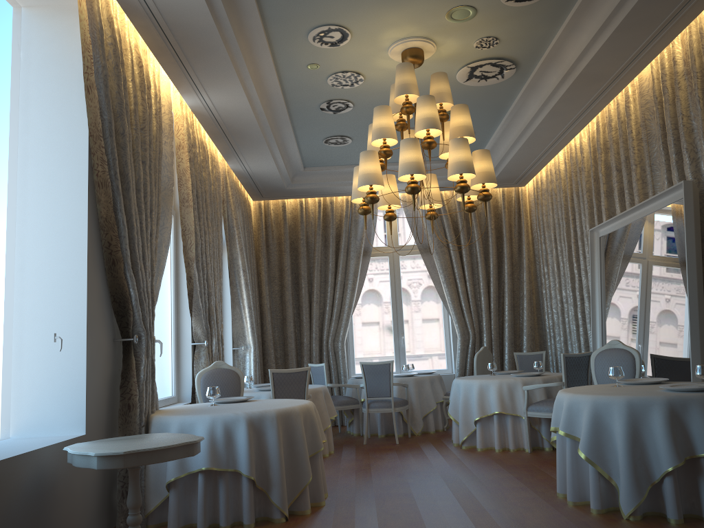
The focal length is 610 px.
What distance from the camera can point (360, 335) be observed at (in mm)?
17565

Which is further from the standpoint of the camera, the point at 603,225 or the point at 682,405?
the point at 603,225

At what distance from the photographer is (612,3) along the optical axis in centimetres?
540

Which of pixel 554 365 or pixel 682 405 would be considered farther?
pixel 554 365

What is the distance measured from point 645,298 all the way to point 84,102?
5.61m

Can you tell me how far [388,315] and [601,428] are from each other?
13.2 metres

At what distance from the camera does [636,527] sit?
4.02 m

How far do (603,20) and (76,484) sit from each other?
5793 mm

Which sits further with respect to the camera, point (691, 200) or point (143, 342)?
point (691, 200)

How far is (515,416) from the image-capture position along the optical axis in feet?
23.7

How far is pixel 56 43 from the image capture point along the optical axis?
187 inches

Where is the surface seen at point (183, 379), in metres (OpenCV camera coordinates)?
(-1.98, 1.35, 7.16)

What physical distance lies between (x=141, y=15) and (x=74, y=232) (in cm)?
189

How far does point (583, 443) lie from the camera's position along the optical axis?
449 centimetres

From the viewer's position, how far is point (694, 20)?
5773 mm

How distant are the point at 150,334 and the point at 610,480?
148 inches

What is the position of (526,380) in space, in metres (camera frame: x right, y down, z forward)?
(2.07, 1.38, 7.23)

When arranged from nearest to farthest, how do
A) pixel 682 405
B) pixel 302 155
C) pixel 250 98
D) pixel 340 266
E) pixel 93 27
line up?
pixel 682 405, pixel 93 27, pixel 250 98, pixel 302 155, pixel 340 266

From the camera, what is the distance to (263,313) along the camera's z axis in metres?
10.7

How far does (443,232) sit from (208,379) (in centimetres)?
584

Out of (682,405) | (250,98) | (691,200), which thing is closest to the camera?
(682,405)

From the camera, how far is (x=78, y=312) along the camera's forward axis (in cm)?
444

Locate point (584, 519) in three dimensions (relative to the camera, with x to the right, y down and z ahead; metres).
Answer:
(1.63, 1.79, 4.27)
